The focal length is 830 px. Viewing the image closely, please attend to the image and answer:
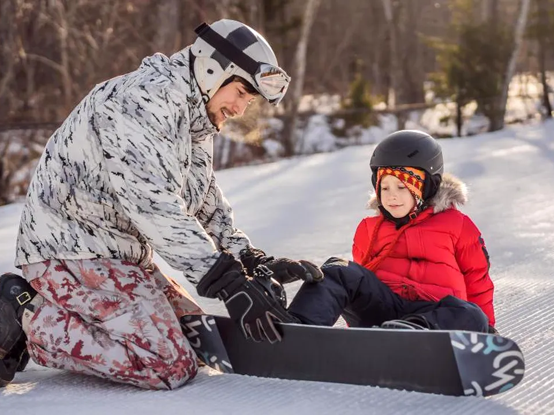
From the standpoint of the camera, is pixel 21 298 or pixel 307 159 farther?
pixel 307 159

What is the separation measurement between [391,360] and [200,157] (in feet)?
3.04

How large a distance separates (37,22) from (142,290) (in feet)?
47.4

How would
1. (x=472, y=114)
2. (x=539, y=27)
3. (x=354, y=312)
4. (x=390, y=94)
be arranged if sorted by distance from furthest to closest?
(x=390, y=94), (x=539, y=27), (x=472, y=114), (x=354, y=312)

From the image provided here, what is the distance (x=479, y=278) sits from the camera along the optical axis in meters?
2.82

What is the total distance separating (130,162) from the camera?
2.36 meters

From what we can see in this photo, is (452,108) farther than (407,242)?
Yes

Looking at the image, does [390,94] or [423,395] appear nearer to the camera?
[423,395]

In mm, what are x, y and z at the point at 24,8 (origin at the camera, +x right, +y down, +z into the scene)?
(-4665, -3675, 15169)

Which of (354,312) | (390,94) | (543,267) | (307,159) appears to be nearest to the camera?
(354,312)

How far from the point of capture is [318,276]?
2575mm

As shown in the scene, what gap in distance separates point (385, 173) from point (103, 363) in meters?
1.21

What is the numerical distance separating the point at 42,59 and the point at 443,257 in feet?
41.2

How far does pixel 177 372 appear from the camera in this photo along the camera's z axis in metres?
2.49

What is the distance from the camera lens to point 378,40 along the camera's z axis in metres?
30.5

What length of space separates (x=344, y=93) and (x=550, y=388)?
26.0 m

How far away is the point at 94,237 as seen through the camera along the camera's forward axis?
2546 millimetres

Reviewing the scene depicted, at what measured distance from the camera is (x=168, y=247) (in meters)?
2.33

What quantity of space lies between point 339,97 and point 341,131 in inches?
406

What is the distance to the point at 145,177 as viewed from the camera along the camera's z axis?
2343 millimetres

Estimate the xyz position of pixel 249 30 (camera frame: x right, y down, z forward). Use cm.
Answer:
(-8, -55, 256)

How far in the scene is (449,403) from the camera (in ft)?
7.53

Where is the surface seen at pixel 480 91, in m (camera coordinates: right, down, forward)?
(4.27, -2.42, 17.54)
